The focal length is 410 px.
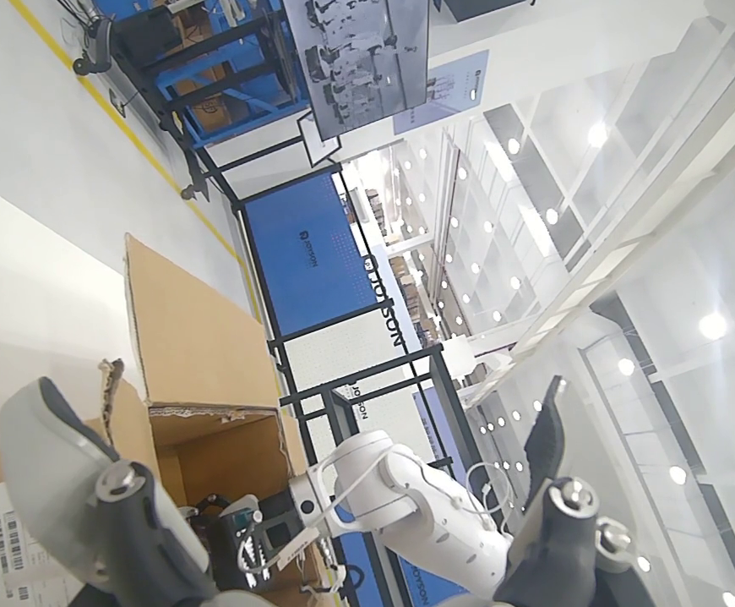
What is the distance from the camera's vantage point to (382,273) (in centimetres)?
383.7

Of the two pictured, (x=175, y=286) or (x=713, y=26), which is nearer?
(x=175, y=286)

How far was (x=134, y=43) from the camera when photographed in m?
2.226

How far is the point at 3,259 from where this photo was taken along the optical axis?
14.44 inches

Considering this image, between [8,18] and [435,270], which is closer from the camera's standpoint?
[8,18]

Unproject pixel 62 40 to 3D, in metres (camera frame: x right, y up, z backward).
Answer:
(-1.466, 1.278, -1.980)

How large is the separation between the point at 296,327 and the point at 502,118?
10.732 feet

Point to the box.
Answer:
[211, 434]

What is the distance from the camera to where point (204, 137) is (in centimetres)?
329.0

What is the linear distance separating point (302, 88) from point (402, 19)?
2.689 ft

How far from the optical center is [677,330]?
4665 millimetres

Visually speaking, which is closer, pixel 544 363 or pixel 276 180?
pixel 276 180

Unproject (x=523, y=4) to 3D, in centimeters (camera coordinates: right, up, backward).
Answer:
(128.0, 245.0, -359.0)

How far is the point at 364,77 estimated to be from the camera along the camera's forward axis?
276.3 centimetres

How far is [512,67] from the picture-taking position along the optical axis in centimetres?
384.0

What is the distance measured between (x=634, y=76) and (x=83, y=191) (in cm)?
518.6

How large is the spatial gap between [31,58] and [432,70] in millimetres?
2863

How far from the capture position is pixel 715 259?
4.408m
